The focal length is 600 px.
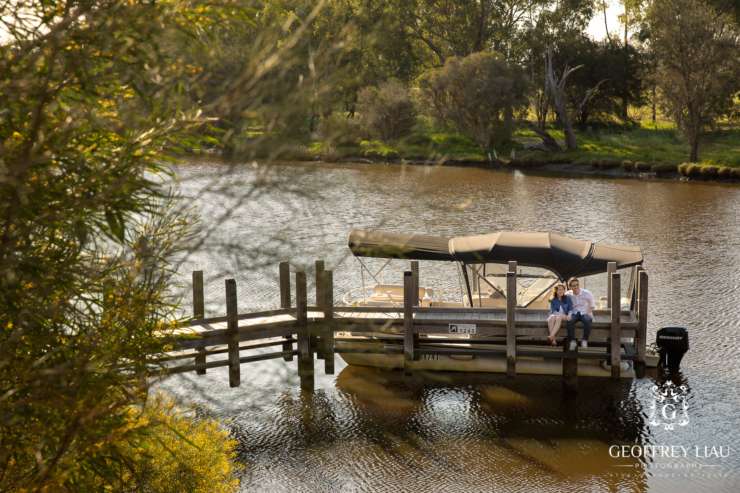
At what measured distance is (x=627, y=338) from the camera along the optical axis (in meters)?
13.5

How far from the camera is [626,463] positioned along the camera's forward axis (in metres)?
10.8

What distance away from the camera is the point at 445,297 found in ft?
60.7

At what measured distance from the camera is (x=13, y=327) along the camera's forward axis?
3.79 meters

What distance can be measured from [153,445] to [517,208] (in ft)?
93.4

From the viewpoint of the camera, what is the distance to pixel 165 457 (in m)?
7.45

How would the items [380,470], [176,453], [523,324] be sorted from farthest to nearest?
[523,324] → [380,470] → [176,453]

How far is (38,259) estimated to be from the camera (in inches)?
140

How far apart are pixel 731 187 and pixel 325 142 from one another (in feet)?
143

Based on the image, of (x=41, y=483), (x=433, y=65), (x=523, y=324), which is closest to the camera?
(x=41, y=483)

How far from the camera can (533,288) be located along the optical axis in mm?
14594

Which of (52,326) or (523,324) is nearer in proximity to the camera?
(52,326)

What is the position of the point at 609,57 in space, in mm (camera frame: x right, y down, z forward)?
(22000, -17362, 54938)

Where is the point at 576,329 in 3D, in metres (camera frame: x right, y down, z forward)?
(4.30, 1.72, 12.43)

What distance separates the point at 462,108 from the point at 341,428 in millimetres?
43874

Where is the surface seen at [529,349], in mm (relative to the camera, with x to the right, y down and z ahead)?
(3470, 2247, 13016)

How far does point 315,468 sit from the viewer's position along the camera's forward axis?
10422 mm

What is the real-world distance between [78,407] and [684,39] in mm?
46500

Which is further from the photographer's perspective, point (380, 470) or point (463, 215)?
point (463, 215)

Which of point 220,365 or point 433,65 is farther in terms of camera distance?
point 433,65

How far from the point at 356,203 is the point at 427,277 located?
10.7 meters

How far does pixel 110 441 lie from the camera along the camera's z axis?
3586 mm

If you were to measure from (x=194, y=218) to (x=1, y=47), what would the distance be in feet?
6.27
